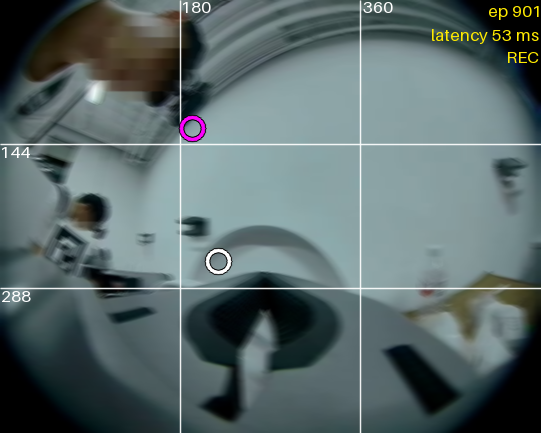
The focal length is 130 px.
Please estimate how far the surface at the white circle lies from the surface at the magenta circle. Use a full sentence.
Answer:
A string stretched from the surface at the white circle to the surface at the magenta circle would measure 1518 mm.
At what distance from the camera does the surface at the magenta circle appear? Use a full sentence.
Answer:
The surface at the magenta circle sits 1129 mm from the camera.
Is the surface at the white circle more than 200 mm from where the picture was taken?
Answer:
yes
